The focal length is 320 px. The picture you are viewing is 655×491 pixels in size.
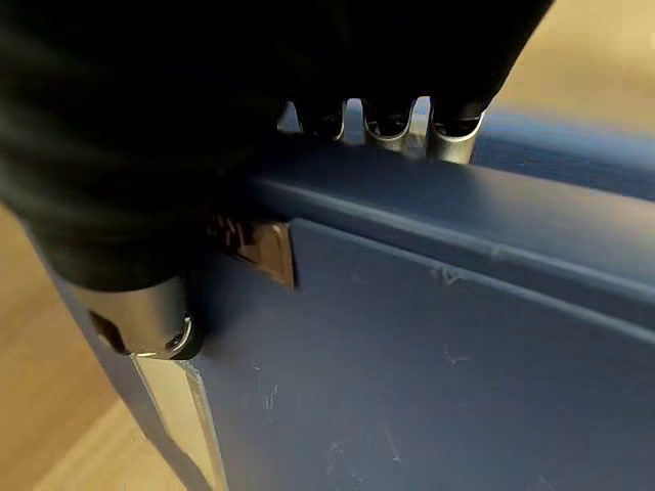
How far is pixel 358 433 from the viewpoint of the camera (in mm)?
96

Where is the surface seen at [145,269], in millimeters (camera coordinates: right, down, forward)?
(-38, 2, 74)

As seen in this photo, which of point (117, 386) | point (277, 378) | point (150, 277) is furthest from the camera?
point (117, 386)

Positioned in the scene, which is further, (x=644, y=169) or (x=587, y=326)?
(x=644, y=169)

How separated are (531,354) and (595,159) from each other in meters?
0.21

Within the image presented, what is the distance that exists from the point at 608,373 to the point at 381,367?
0.04 meters

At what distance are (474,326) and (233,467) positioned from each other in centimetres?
13.6

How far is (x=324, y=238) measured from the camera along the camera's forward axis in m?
0.07

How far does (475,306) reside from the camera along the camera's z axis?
0.202ft

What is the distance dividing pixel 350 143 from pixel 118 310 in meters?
0.07

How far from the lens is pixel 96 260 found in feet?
0.23

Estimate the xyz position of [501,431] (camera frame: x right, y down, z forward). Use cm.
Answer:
(4.2, 3.8, 7.2)

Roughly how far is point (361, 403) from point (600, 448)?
0.05m

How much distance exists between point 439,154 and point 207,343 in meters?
0.10

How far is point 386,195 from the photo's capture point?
0.07 meters

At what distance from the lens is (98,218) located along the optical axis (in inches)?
2.44

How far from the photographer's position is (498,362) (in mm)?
65

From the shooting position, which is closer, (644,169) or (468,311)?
(468,311)

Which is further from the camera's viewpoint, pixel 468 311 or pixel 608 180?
pixel 608 180

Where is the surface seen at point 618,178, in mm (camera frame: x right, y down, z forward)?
(171, -46, 178)

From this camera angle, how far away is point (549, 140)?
0.21 metres

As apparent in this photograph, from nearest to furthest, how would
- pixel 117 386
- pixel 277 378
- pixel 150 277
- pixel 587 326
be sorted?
1. pixel 587 326
2. pixel 150 277
3. pixel 277 378
4. pixel 117 386

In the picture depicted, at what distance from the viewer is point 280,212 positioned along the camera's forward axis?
76 mm
